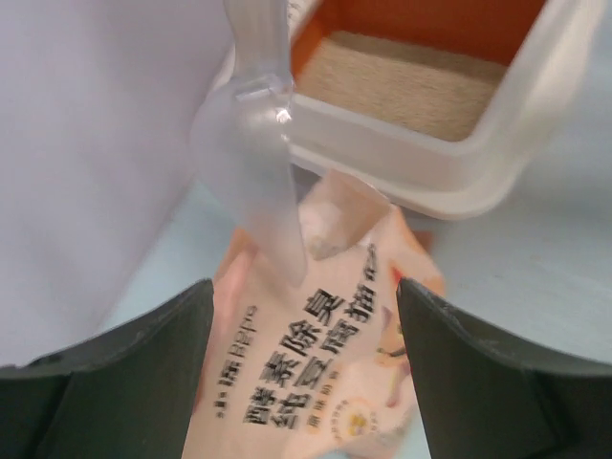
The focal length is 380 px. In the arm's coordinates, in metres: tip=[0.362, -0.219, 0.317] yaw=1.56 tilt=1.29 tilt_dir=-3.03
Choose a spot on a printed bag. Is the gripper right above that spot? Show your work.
Printed bag: at (316, 363)
Where the gripper would land: (391, 325)
Offset right in the image ≈ -0.049 m
Offset up in the image ≈ -0.029 m
Image right, in the arm's axes = (cos(yaw), sin(yaw)) = (cos(1.56), sin(1.56)) = (0.011, 1.000)
Image up, in the arm's axes = (-sin(yaw), cos(yaw)) = (-1.000, 0.011)
Move = offset right × image right + offset up × image up = -0.049 × (0.011, 1.000) + (-0.029) × (-1.000, 0.011) = (0.028, -0.049) m
Goal = tip + move = (0.362, -0.219) + (0.028, -0.049) = (0.390, -0.268) m
Length of the move = √(0.028² + (-0.049)²) = 0.056 m
Lined up (within 0.02 m)? 0.056 ≥ 0.02, so no
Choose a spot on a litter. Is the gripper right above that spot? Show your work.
Litter: at (411, 86)
Where the gripper would land: (391, 325)
Offset right in the image ≈ 0.028 m
Offset up in the image ≈ 0.327 m
Image right, in the arm's axes = (cos(yaw), sin(yaw)) = (cos(1.56), sin(1.56)) = (0.011, 1.000)
Image up, in the arm's axes = (-sin(yaw), cos(yaw)) = (-1.000, 0.011)
Move = offset right × image right + offset up × image up = 0.028 × (0.011, 1.000) + 0.327 × (-1.000, 0.011) = (-0.327, 0.032) m
Goal = tip + move = (0.362, -0.219) + (-0.327, 0.032) = (0.035, -0.187) m
Length of the move = √((-0.327)² + 0.032²) = 0.329 m
Lined up (within 0.02 m)? 0.329 ≥ 0.02, so no
